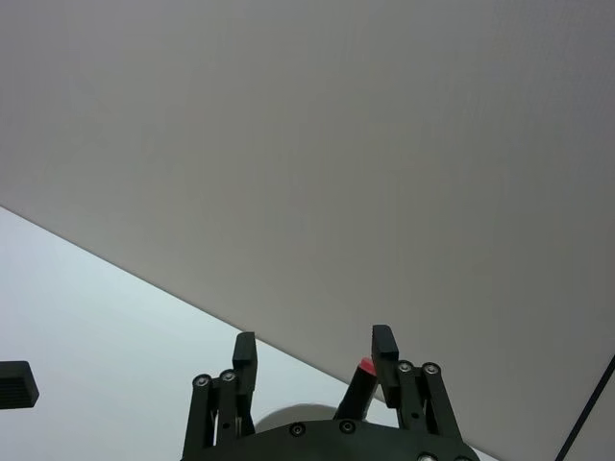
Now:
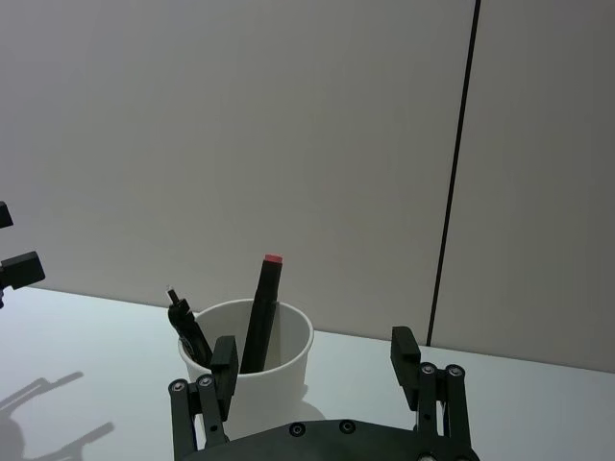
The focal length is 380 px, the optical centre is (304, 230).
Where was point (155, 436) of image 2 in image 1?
out of view
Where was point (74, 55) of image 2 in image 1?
[199, 49]
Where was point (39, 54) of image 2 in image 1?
[167, 44]
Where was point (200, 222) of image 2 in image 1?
[297, 255]
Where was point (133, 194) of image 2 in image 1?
[232, 207]
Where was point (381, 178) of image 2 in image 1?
[544, 265]
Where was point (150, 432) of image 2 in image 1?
out of view
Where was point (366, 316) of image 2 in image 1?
[473, 419]
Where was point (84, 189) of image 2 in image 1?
[185, 190]
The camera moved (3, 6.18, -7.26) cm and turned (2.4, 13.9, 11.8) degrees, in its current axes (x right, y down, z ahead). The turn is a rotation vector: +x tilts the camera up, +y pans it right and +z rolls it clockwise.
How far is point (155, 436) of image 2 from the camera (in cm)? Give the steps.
Match in image 1: out of view, so can't triangulate
Estimated depth ≈ 31.3 cm
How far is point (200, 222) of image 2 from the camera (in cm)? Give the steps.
Match in image 1: (297, 255)
Lens distortion: small
Corrected for the turn = (297, 255) rotated by (-2.4, -13.9, -11.8) degrees = (210, 283)
Disparity in y = 283 - 222 = 61 px
Pixels from centre = 283 - 230 = 53 px
Depth = (focal length · move down - pixels from centre · move ahead) / disparity = (380 · 6.18 - 53 · (-7.26)) / 61 = (2348.4 - (-384.78)) / 61 = 2733.18 / 61 = 44.8 cm
